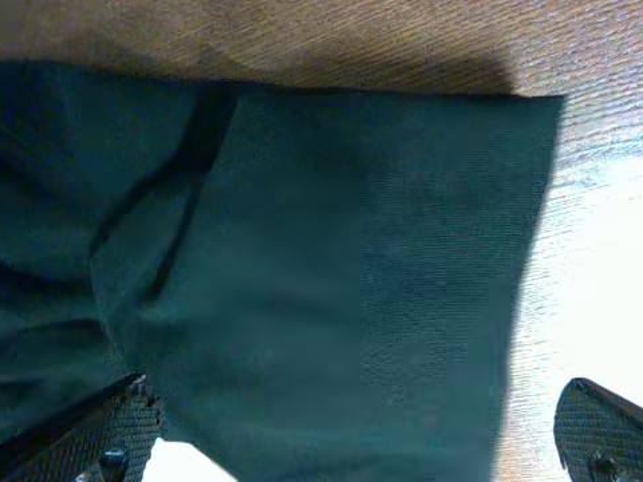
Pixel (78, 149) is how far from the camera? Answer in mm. 223mm.
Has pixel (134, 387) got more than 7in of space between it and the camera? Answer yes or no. No.
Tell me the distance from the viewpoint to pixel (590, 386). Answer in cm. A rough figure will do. 8cm.
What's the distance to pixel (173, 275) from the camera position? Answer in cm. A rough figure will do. 22cm.
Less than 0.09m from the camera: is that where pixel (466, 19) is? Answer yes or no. No.
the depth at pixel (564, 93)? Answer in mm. 167mm.
